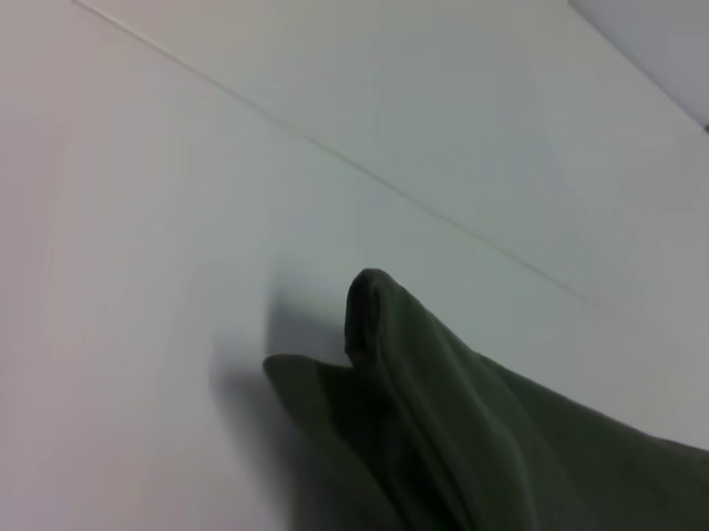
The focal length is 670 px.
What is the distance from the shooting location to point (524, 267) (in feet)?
1.337

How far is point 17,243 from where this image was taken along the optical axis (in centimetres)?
20.2

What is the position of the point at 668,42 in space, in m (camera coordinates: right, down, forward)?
(0.465, -0.330, 0.987)

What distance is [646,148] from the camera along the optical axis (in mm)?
765

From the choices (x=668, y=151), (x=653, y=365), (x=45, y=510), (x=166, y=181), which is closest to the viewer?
(x=45, y=510)

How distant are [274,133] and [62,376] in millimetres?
165

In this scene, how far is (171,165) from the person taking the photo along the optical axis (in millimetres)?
261

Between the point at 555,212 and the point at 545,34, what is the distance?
0.358m

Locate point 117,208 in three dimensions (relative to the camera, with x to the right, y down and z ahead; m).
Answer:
(-0.079, -0.021, 0.233)

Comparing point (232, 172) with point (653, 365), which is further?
point (653, 365)

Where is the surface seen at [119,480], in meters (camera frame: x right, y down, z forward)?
(-0.061, 0.057, 0.183)

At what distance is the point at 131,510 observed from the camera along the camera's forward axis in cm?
18.1

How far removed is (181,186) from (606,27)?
2.900 ft

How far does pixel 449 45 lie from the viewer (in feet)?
1.764

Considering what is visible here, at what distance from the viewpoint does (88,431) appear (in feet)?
0.607

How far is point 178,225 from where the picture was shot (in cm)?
24.7

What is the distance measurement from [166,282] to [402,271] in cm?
12.7

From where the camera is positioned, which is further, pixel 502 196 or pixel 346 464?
pixel 502 196

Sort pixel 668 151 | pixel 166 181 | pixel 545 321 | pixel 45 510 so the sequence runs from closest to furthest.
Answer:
pixel 45 510
pixel 166 181
pixel 545 321
pixel 668 151

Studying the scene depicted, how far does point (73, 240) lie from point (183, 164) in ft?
0.211

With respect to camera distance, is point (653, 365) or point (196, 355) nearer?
point (196, 355)

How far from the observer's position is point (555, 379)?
1.173 ft

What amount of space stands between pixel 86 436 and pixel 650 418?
334mm
